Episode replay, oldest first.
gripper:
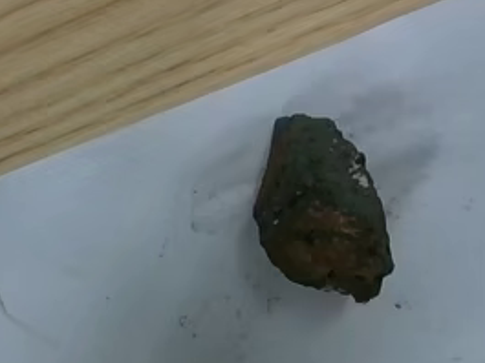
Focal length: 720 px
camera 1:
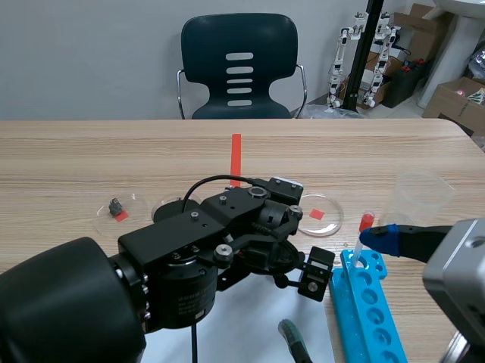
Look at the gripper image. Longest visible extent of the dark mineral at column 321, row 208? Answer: Roughly 1 inch.
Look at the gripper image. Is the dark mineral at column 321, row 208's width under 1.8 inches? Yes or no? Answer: Yes.
